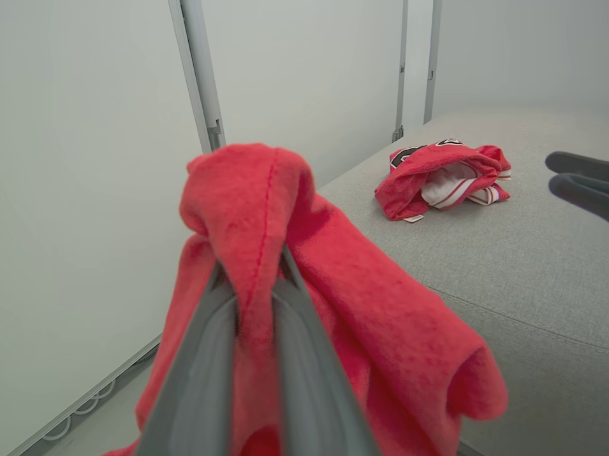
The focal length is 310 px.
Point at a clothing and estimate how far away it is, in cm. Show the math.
Position in the image: (445, 172)
Edge pixels: (377, 187), (510, 164)
Apparent size = √((510 - 377)² + (187 - 164)²) = 135 px
Real size ≈ 19.8 cm
Depth = focal length · real size / apparent size = 310 · 19.8 / 135 = 45.5 cm
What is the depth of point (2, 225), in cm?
46.6
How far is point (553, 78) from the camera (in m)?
1.003
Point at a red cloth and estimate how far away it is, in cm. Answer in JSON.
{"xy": [414, 355], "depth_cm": 9.7}
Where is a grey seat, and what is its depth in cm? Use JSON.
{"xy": [550, 281], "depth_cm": 34.2}
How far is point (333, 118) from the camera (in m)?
1.070
